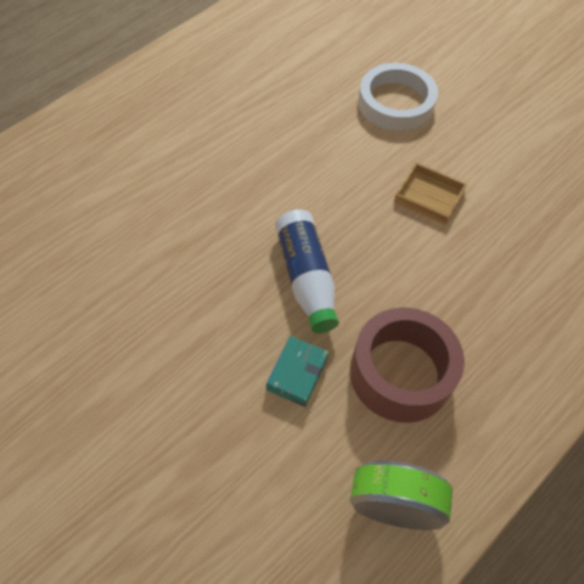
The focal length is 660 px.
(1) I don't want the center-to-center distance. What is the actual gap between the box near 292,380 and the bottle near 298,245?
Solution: 1.5 cm
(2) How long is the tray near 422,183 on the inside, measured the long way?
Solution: 6.2 cm
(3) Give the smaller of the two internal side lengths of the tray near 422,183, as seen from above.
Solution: 5.4 cm
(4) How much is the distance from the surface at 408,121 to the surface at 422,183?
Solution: 9.2 cm
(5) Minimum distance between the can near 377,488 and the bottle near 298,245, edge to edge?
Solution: 15.3 cm
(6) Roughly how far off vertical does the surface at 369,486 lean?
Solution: 42 deg
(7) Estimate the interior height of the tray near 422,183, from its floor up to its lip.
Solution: 1.2 cm
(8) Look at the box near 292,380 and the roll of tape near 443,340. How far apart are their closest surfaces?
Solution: 2.4 cm
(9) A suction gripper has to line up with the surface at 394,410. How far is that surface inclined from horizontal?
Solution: 90 deg
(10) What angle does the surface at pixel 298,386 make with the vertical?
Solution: 90 deg
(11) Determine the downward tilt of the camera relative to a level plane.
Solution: 59 deg
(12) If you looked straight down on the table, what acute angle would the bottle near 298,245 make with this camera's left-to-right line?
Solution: 76 deg
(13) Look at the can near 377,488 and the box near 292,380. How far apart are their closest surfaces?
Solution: 8.5 cm
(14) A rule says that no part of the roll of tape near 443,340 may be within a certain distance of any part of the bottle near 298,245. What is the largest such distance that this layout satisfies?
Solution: 2.6 cm
